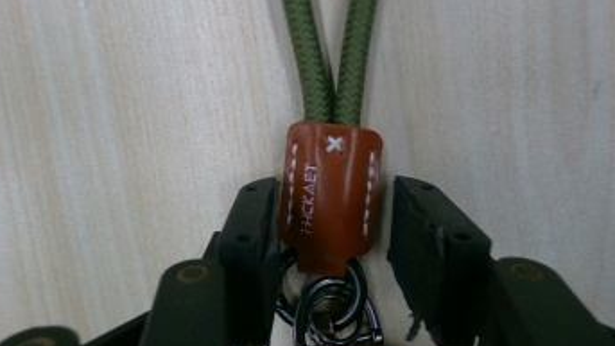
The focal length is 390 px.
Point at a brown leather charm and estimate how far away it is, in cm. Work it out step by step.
Pixel: (330, 174)
Opposite edges: (322, 272), (337, 126)
Size in the image = √((337 − 322)² + (272 − 126)²) = 147 px
Actual size ≈ 3.2 cm
Depth = focal length × actual size ÷ size in the image = 390 × 3.2 ÷ 147 = 8.5 cm
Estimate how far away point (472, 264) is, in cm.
6.8
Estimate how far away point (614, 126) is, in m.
0.104
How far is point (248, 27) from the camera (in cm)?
10.5
